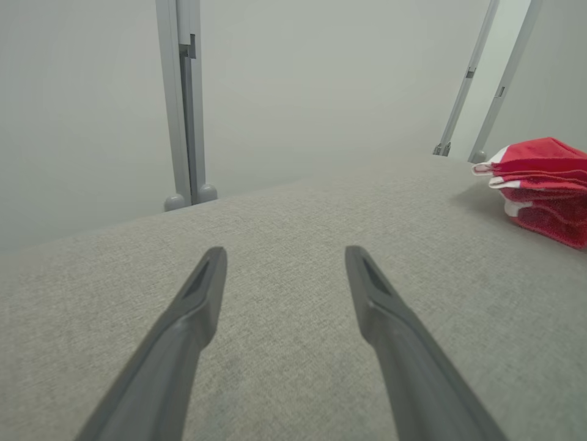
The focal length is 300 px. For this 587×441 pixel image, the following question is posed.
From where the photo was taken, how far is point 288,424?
117 mm

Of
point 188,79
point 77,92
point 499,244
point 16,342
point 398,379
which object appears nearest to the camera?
point 398,379

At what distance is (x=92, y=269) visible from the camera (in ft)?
0.645

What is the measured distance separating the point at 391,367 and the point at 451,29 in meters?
1.119

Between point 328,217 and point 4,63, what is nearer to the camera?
point 328,217

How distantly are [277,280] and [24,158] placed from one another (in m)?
0.436

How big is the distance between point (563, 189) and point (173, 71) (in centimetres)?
53.1

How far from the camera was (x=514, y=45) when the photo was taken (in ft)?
3.202

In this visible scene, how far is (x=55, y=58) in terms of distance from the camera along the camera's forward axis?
38.2 cm

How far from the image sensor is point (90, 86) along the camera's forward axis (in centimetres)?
42.0

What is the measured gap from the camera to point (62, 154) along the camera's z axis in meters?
0.431

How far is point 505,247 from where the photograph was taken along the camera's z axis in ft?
0.851

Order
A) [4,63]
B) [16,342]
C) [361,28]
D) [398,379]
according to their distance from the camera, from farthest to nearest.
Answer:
1. [361,28]
2. [4,63]
3. [16,342]
4. [398,379]

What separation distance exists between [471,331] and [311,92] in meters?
0.622

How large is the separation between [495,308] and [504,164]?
18.0 cm

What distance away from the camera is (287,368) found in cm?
13.9

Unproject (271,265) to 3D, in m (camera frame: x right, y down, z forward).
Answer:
(-0.016, 0.032, 0.209)

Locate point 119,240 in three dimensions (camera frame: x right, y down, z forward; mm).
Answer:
(-137, 16, 233)

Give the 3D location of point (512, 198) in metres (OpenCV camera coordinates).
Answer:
(0.219, -0.022, 0.297)

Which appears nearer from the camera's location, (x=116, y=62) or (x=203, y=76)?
(x=116, y=62)

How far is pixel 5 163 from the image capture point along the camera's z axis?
39.1 cm

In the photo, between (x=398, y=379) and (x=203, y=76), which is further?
(x=203, y=76)

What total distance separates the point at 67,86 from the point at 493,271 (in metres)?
0.541
